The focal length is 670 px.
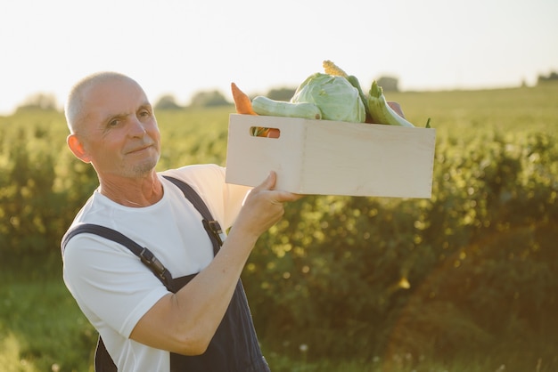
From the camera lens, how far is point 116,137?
108 inches

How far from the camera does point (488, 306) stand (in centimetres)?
599

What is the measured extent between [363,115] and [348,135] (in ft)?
0.47

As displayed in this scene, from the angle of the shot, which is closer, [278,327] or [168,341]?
[168,341]

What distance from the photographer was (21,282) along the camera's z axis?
29.2 feet

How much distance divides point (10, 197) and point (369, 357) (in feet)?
20.4

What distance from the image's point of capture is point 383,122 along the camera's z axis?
2.78 meters

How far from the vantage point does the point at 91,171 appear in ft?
31.9

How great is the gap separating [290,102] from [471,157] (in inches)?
168

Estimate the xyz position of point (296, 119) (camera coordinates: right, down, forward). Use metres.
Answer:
(0.07, -0.26, 2.57)

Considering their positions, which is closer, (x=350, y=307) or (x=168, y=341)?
(x=168, y=341)

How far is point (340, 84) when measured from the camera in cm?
265

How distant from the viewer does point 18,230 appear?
9.59 m

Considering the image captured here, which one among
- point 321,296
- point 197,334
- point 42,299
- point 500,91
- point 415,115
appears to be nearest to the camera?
point 197,334

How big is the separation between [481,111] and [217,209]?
44.7 m

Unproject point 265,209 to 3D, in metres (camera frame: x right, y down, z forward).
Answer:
(-0.05, 0.09, 2.53)

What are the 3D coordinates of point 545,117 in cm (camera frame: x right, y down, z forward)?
(1286, -334, 3225)

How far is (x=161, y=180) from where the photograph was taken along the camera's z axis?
9.95ft

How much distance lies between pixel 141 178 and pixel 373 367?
11.4 ft

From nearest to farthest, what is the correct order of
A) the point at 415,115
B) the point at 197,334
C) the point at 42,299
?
the point at 197,334, the point at 42,299, the point at 415,115

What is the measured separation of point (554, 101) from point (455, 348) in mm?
42929

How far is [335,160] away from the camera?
2648 millimetres
